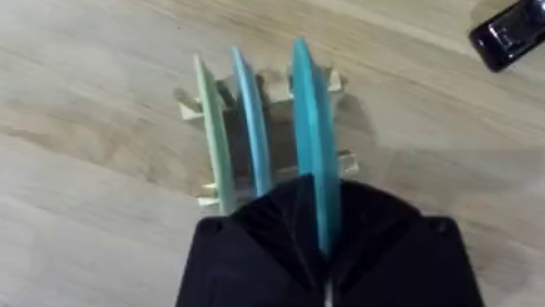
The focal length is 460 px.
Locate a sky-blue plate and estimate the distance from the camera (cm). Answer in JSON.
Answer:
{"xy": [252, 123], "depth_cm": 25.5}

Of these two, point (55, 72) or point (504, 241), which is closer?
point (504, 241)

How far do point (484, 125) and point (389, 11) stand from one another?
0.125m

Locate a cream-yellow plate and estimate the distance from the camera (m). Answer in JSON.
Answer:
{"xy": [211, 125], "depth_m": 0.254}

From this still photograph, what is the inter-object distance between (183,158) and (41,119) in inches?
4.52

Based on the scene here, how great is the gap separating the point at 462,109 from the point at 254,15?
0.190 metres

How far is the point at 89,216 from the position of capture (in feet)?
1.234

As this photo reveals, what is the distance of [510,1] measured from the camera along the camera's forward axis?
37.4 cm

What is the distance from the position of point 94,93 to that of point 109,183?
7.3 centimetres

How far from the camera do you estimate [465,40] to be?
373 mm

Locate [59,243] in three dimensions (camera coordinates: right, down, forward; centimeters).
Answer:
(-16.4, 7.0, 37.6)

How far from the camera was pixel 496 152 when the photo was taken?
364mm

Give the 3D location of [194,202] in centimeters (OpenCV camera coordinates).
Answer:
(-6.1, 3.9, 37.3)

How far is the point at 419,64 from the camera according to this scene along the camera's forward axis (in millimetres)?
373

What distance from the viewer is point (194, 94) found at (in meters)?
0.380

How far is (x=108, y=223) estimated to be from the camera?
1.230 ft

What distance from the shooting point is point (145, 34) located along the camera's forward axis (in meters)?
0.386

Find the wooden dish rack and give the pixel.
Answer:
(342, 166)
